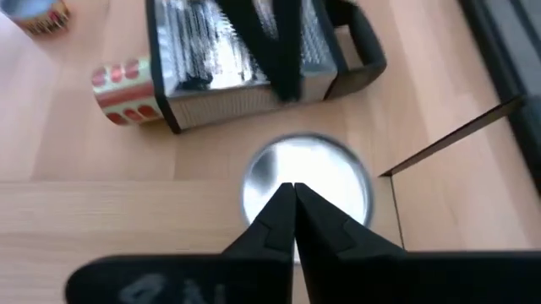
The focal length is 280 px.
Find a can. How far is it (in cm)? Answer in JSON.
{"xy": [122, 84], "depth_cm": 24.3}
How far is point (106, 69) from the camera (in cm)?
25.0
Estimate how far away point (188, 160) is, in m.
0.289
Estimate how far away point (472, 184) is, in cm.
29.2
